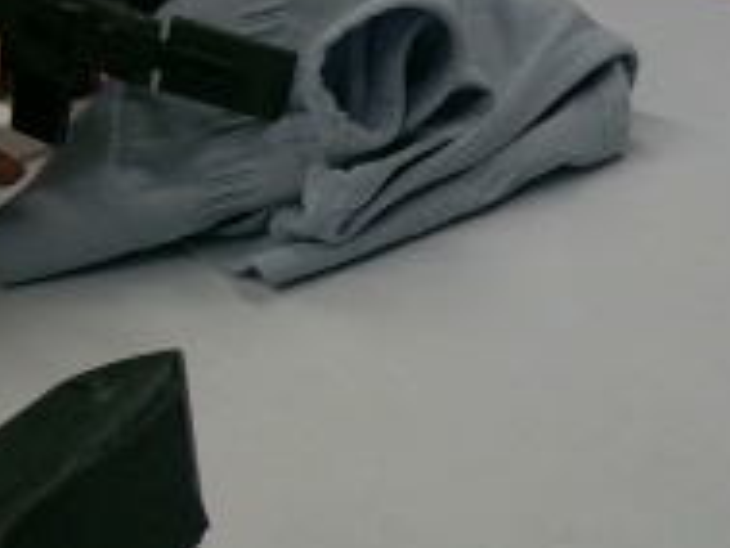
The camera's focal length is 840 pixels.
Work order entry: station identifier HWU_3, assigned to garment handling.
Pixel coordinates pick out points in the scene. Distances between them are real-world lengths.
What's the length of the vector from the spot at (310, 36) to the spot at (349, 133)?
Roughly 3.6 cm

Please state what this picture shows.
The picture shows a crumpled, pale blue-grey garment lying on a plain, light-coloured surface, with dark gripper parts at the left.

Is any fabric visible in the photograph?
Yes, fabric is visible.

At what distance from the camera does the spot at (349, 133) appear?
Roughly 29.4 cm

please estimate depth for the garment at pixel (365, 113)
Roughly 30.2 cm

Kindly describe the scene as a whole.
A rumpled, greyish-blue piece of clothing lies across the upper part of a plain, pale surface, with a rounded opening in its folds. A dark mechanical part extends over the cloth at the upper left, and another dark, angular part occupies the lower left corner. The rest of the surface is largely bare.

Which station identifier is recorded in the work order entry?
HWU_3

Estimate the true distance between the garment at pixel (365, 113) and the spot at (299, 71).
Roughly 2.6 cm

